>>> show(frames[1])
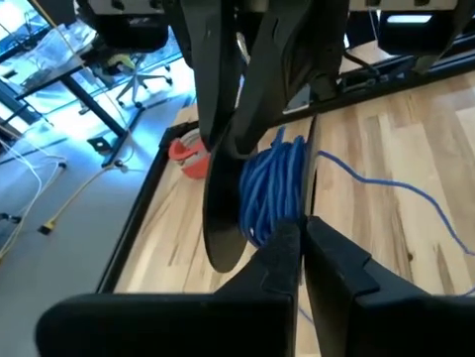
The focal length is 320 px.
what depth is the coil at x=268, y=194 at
Depth: 0.4 ft.

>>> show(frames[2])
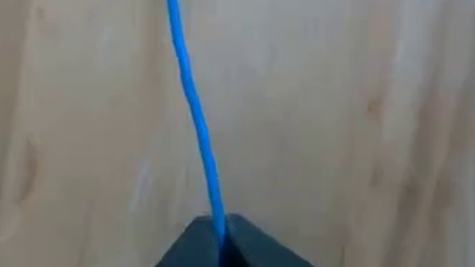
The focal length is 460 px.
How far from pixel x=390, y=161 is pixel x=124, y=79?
Close to 0.2 ft.

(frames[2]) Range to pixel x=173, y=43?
Around 0.4 ft.

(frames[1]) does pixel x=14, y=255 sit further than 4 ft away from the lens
yes

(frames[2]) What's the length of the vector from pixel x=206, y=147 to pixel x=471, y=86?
It comes to 0.2 ft.

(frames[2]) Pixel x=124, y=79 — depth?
0.4 ft, roughly.

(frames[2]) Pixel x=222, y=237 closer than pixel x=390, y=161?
yes

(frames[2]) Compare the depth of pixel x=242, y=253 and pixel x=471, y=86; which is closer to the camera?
Pixel x=242, y=253, it seems.

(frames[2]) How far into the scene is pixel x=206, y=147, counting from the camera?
The camera is 0.4 ft from pixel x=206, y=147.

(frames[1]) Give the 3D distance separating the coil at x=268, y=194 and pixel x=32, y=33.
~14.3 ft

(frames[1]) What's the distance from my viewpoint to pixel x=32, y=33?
Roughly 11.7 ft from the viewpoint.

